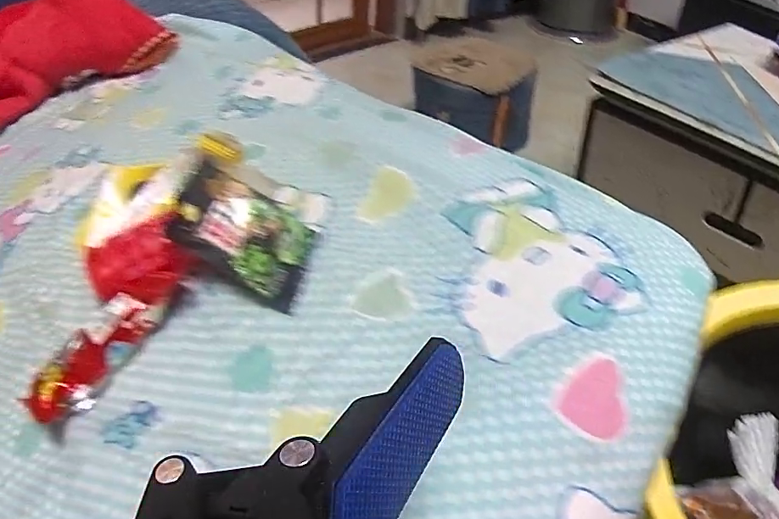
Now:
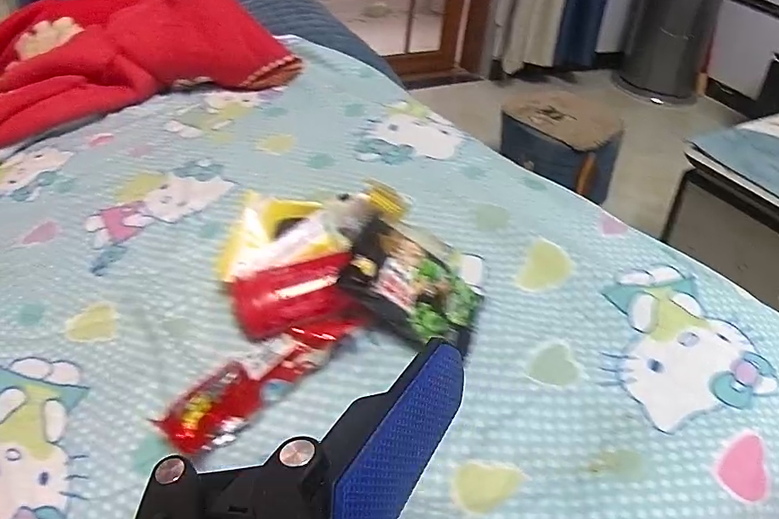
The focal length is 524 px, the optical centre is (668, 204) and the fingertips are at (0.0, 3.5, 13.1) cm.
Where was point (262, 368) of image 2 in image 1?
[103, 331]
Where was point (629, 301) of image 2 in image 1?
[472, 220]
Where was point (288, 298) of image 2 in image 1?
[132, 260]
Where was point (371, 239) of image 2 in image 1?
[197, 185]
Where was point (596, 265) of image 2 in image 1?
[439, 186]
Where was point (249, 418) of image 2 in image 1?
[98, 385]
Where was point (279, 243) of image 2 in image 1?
[129, 209]
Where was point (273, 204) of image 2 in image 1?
[127, 172]
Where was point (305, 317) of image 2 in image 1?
[147, 276]
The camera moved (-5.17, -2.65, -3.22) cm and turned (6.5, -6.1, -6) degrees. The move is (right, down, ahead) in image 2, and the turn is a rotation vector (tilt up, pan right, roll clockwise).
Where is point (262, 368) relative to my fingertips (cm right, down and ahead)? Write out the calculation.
Same point in image 1: (103, 331)
Lens distortion: too large to triangulate
Depth by eye ≈ 15.8 cm
Right of the camera ≈ -16.6 cm
Down from the camera ≈ 6.7 cm
From the fingertips = (right, down, depth) - fingertips = (-16.6, 6.7, 15.8) - (0.0, 3.5, 13.1) = (-16.6, 3.2, 2.7) cm
Between the fingers? no
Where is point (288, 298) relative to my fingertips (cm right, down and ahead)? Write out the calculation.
Same point in image 1: (132, 260)
Lens distortion: too large to triangulate
Depth by eye ≈ 19.1 cm
Right of the camera ≈ -17.4 cm
Down from the camera ≈ 4.4 cm
From the fingertips = (right, down, depth) - fingertips = (-17.4, 4.4, 19.1) - (0.0, 3.5, 13.1) = (-17.4, 0.9, 6.0) cm
Between the fingers? no
